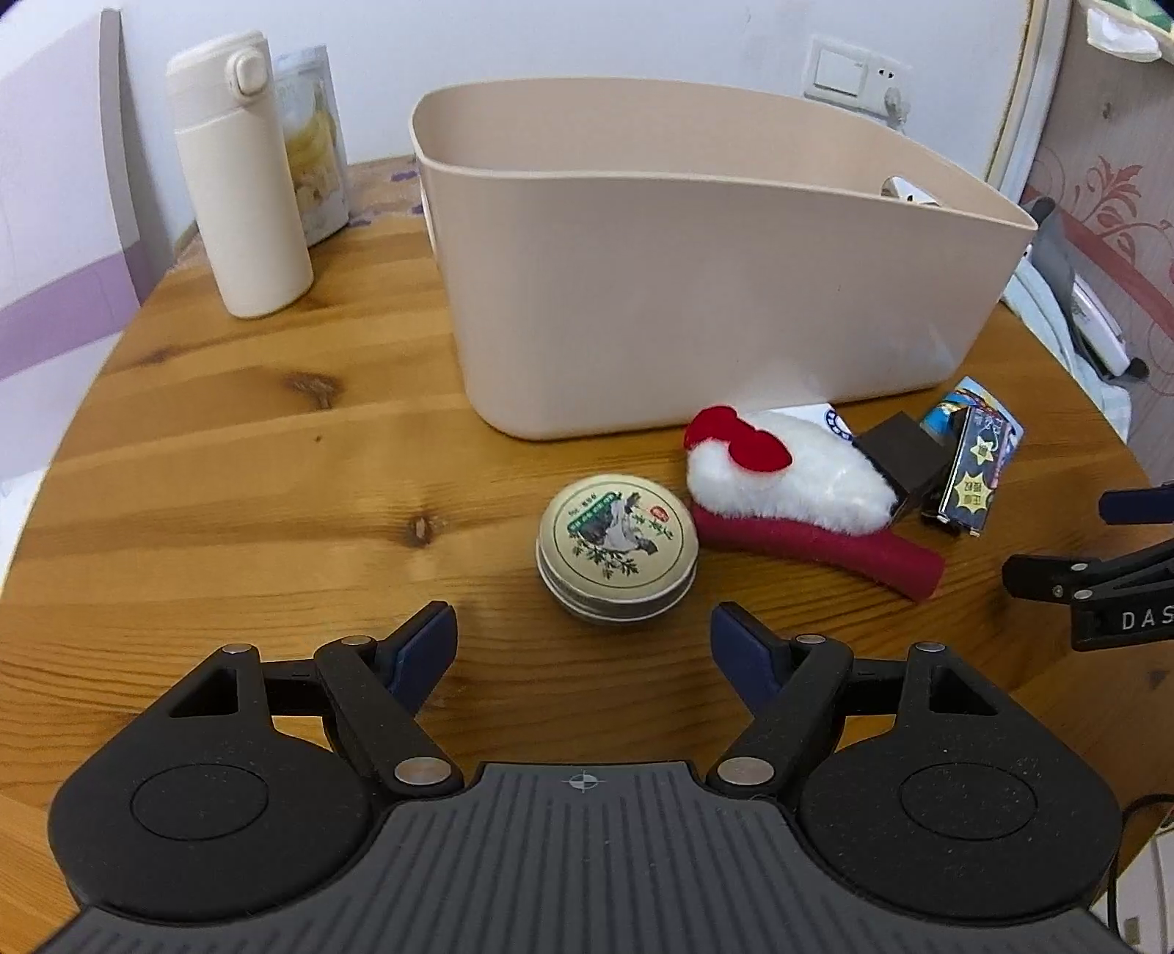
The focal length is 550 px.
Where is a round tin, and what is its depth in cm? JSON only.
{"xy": [617, 538], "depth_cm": 17.5}
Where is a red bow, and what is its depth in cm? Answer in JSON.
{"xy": [760, 452], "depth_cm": 15.9}
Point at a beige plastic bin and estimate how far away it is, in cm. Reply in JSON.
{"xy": [650, 253], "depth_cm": 15.2}
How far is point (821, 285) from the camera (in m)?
0.17
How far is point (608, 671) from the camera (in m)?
0.17
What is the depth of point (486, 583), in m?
0.19
